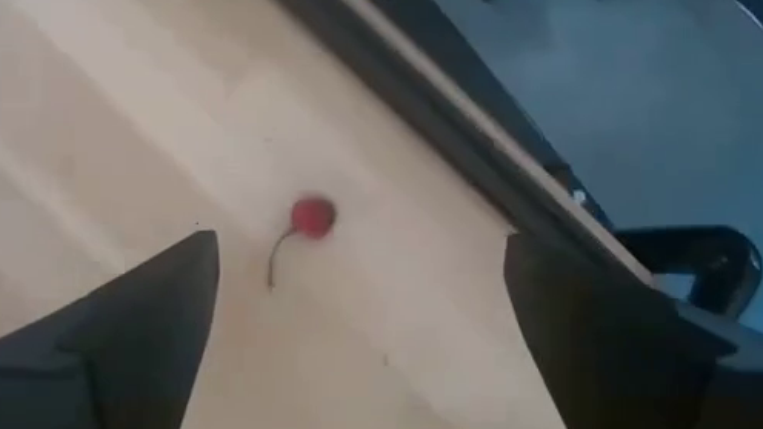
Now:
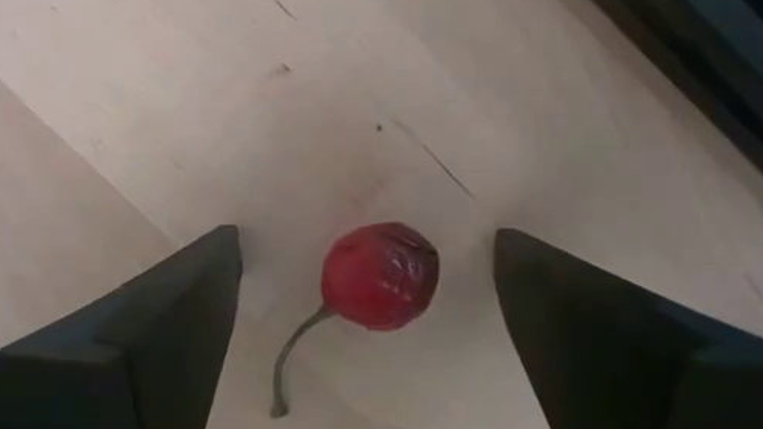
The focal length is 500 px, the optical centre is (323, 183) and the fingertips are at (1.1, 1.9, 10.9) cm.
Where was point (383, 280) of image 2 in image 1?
[317, 216]
